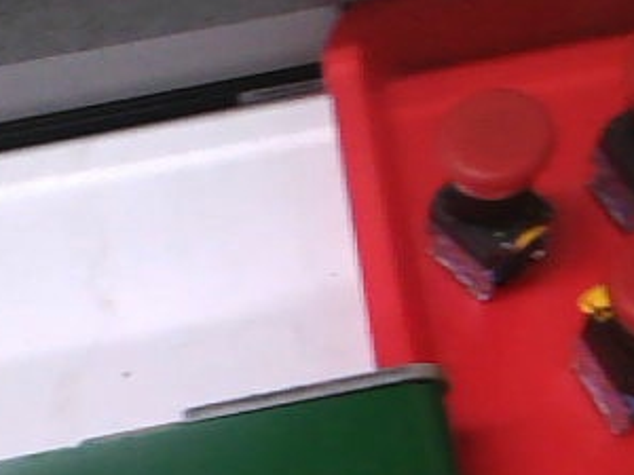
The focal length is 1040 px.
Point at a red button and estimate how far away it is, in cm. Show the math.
Pixel: (499, 131)
Edges: (444, 161), (551, 126)
Span in the image = sqrt((551 - 444)**2 + (161 - 126)**2) = 113 px
True span ~ 3.5 cm
Depth = focal length * true span / span in the image = 1040 * 3.5 / 113 = 32.2 cm
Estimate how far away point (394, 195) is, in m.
0.40
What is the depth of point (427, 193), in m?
0.41
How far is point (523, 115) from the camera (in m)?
0.33
